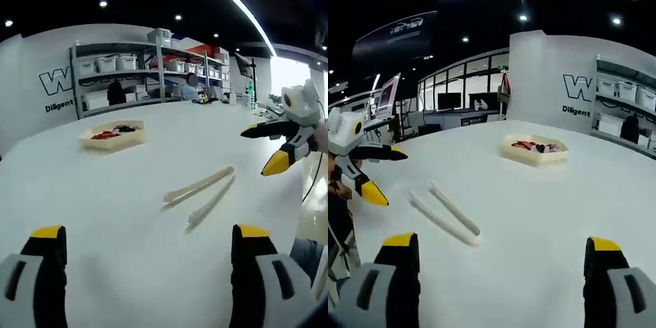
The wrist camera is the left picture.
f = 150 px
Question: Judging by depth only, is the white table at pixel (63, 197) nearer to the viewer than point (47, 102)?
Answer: yes

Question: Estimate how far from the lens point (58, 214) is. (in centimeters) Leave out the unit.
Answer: 15.9

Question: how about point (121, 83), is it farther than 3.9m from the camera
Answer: no

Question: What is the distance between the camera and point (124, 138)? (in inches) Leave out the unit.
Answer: 13.8

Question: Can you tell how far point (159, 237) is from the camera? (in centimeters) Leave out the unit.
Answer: 14.3

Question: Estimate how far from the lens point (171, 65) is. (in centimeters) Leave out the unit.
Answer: 249.3

